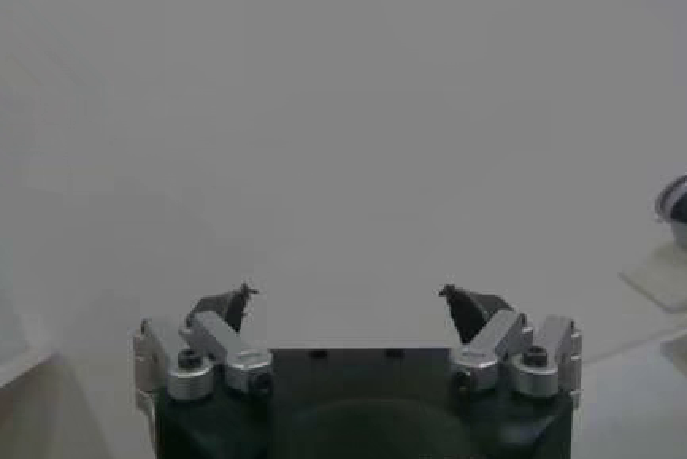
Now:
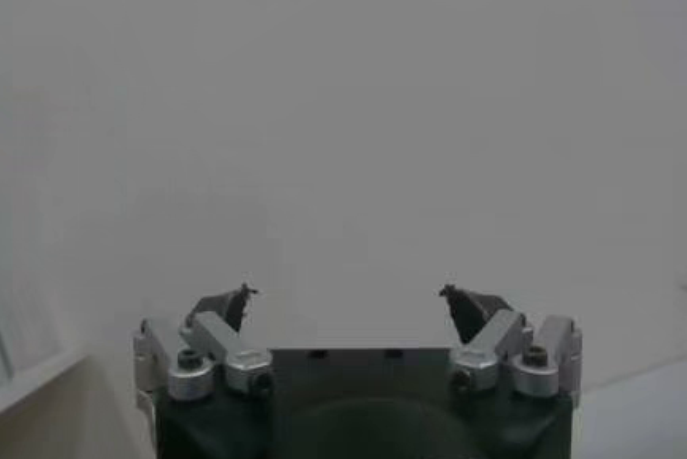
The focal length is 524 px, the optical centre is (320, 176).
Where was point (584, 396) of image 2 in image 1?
hidden
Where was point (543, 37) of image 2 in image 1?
[502, 33]
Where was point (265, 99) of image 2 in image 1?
[230, 96]
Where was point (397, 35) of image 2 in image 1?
[359, 32]
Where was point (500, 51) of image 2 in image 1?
[461, 47]
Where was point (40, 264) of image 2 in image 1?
[6, 263]
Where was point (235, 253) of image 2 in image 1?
[202, 249]
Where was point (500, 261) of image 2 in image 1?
[463, 253]
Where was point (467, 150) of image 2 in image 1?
[429, 145]
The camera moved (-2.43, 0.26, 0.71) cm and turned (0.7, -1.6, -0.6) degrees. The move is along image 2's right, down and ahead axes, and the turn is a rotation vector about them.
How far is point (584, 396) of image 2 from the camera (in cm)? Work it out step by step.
In image 1: hidden, so can't triangulate
Depth ≈ 59.9 cm
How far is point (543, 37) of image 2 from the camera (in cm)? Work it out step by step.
In image 1: (502, 33)
Lens distortion: small
Without the rotation = (502, 33) rotated by (-0.7, 1.6, 0.6) degrees = (519, 40)
Shift in x = 519 - 543 = -24 px
Pixels from centre = 519 - 320 = 199 px
Depth = (focal length * move right - pixels from centre * move ahead) / shift = (524 * (-2.43) - 199 * 0.71) / (-24) = (-1273.32 - 141.29) / (-24) = -1414.61 / (-24) = 58.9 cm
